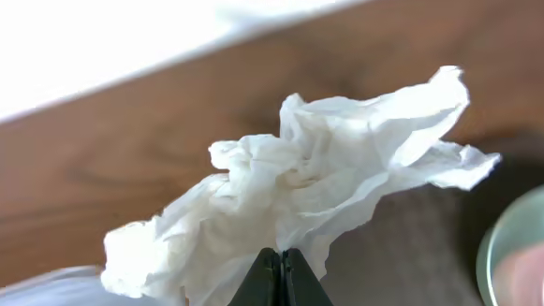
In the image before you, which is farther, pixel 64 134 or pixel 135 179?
pixel 64 134

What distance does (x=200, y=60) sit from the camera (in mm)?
353

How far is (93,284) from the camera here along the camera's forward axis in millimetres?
279

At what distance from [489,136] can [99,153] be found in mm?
387

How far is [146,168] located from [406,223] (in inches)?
10.08

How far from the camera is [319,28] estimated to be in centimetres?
33.5

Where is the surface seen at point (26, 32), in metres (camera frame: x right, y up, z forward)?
(-0.223, 0.110, 0.279)

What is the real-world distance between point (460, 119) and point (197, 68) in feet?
0.905

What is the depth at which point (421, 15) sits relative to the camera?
1.034 ft

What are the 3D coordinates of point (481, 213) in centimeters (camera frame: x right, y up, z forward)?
(16.9, -4.9, 23.9)

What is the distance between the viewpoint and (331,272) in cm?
24.7

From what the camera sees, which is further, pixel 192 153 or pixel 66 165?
pixel 66 165

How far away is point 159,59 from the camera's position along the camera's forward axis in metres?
0.345

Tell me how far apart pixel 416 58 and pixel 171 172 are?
0.271 meters

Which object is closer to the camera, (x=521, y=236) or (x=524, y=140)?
(x=521, y=236)

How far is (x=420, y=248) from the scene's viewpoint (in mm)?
240

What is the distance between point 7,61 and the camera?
303 mm

